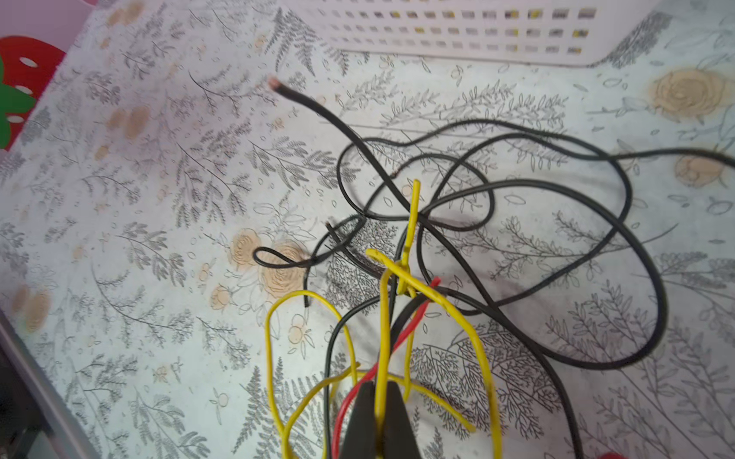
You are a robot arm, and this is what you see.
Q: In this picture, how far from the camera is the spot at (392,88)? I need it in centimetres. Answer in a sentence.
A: In camera coordinates, the spot at (392,88) has a depth of 21.3 cm.
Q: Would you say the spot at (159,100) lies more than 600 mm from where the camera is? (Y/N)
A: N
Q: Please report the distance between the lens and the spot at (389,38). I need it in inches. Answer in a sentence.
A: The z-distance from the camera to the spot at (389,38) is 7.6 in.
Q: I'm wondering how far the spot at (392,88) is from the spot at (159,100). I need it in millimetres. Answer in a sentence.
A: From the spot at (159,100) to the spot at (392,88) it is 264 mm.
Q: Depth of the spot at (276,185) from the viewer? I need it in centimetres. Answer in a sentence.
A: The spot at (276,185) lies at roughly 22.9 cm from the camera.
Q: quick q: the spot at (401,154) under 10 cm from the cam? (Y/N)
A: N
